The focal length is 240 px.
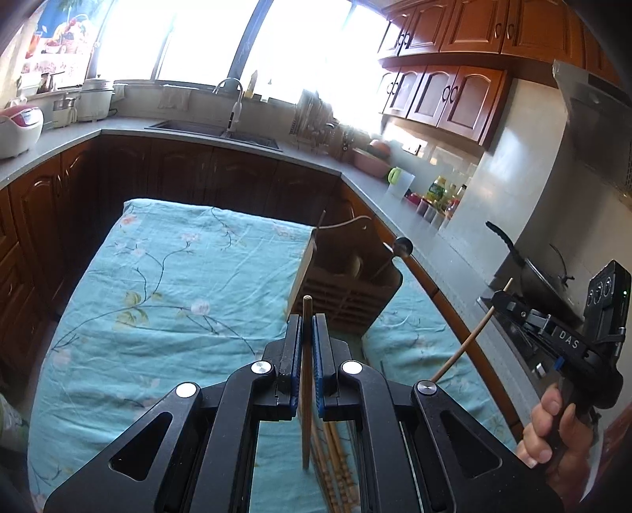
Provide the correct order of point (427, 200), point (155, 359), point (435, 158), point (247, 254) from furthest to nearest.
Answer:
point (435, 158) → point (427, 200) → point (247, 254) → point (155, 359)

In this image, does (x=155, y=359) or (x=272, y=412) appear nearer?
(x=272, y=412)

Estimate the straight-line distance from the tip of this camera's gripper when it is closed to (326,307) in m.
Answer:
0.240

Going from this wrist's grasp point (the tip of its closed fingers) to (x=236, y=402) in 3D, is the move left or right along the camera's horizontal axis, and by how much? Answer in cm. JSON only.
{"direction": "left", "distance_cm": 1.9}

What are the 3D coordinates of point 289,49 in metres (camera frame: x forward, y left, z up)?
(1.346, 0.114, 1.596)

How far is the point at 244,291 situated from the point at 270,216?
1.041 m

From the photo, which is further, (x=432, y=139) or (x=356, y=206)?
(x=432, y=139)

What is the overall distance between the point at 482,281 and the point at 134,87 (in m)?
2.320

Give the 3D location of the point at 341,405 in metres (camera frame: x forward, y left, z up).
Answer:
(0.063, -0.011, -0.044)

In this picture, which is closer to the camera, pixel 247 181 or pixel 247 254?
pixel 247 254

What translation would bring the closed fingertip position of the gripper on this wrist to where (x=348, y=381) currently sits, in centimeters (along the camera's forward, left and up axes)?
(-6.0, -1.4, -0.4)

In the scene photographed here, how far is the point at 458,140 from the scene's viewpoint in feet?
3.040

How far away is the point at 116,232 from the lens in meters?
0.389

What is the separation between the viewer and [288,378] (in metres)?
0.071

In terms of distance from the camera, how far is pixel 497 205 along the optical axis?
0.707 m

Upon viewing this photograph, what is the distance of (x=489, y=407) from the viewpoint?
322 mm

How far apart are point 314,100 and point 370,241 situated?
139.1cm

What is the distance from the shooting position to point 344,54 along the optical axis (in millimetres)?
1431

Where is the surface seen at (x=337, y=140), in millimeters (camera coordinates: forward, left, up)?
(1558, -233, 834)

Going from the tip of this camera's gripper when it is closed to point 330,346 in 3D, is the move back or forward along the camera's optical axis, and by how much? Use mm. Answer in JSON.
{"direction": "back", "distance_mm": 43}

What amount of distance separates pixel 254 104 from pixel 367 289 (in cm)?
158.5

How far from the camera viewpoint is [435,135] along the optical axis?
120.6 cm

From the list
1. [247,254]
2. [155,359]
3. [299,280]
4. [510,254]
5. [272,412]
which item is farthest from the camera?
[510,254]

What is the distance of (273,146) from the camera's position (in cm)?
130.3

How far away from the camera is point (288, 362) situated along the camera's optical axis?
3.08 inches

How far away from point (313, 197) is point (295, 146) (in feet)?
1.412
